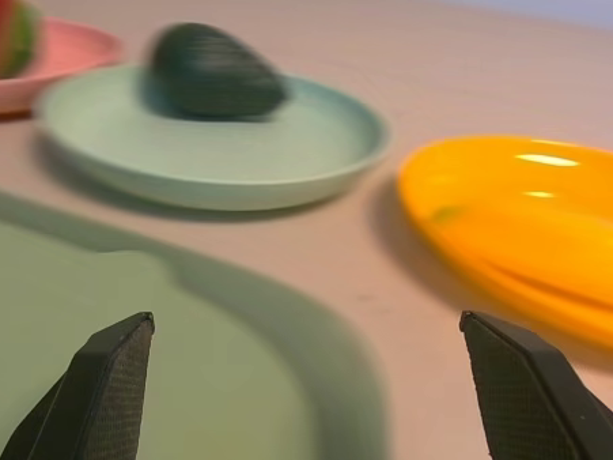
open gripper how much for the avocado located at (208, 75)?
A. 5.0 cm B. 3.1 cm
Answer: A
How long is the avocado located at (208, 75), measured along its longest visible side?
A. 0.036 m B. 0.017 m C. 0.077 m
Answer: C
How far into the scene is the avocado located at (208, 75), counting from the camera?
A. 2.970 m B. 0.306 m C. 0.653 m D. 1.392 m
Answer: B
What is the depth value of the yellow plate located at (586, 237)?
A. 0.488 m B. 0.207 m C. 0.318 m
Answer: B
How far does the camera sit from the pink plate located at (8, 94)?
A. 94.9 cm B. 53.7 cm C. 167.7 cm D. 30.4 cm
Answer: D
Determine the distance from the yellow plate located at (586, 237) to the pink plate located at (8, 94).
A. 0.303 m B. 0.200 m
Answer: A
